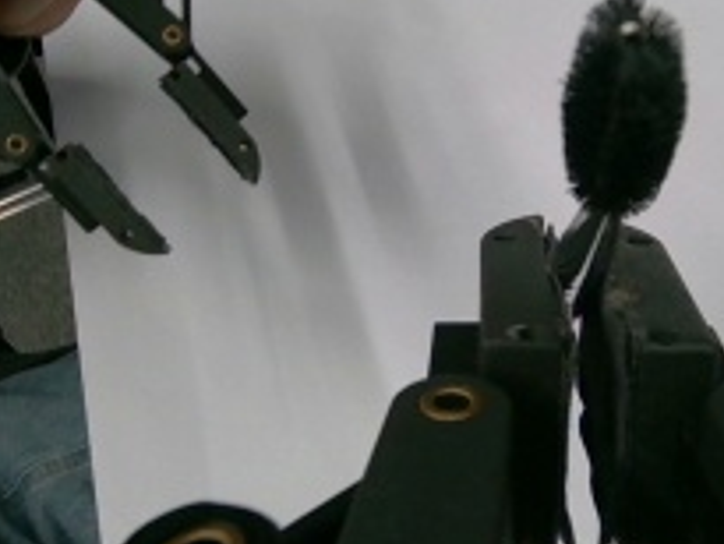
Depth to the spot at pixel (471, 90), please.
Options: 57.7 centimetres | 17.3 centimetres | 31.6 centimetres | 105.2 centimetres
31.6 centimetres
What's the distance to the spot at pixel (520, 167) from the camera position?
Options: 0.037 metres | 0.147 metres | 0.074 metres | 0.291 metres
0.291 metres
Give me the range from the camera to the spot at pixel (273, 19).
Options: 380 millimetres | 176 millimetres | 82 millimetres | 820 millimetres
380 millimetres
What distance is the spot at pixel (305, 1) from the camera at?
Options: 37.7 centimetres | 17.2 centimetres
37.7 centimetres
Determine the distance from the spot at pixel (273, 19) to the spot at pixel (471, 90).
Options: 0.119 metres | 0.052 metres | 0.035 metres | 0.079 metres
0.119 metres
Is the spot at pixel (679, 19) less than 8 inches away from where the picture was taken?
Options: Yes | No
No
